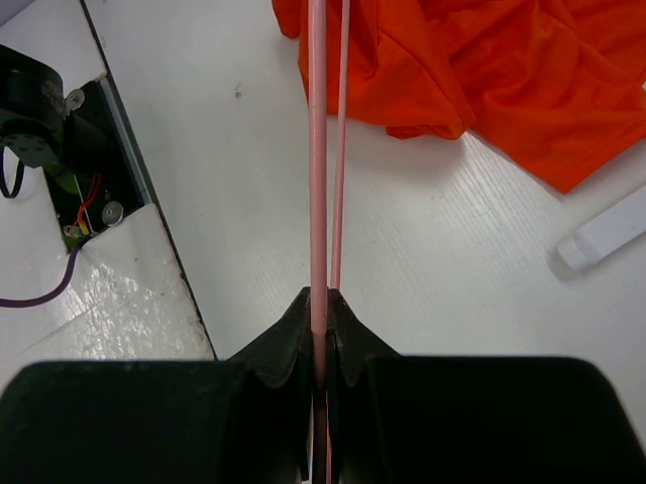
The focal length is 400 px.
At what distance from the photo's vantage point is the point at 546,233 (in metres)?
0.340

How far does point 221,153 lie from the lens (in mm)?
444

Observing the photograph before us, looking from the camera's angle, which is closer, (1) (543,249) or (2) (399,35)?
(2) (399,35)

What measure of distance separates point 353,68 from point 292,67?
0.122m

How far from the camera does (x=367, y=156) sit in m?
0.396

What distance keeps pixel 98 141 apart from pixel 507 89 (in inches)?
17.05

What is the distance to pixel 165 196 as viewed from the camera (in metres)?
0.454

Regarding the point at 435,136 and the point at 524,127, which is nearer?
the point at 524,127

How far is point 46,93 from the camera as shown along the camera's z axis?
0.375 meters

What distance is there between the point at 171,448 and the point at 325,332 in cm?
7.0

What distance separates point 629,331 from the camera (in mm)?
311

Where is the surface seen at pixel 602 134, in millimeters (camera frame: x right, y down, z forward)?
(224, -84, 312)

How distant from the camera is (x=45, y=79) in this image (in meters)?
0.379

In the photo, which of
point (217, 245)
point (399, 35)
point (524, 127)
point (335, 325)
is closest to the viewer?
point (335, 325)

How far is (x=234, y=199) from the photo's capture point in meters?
0.428

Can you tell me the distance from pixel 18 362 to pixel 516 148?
58.7 cm

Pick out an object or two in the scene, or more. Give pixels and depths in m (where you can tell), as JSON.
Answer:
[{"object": "hanger", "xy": [319, 150]}, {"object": "t-shirt", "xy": [485, 71], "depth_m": 0.354}, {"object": "worktop", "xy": [252, 202], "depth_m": 0.422}]

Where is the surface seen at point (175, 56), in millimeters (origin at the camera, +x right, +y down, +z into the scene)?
(-179, -227, 489)
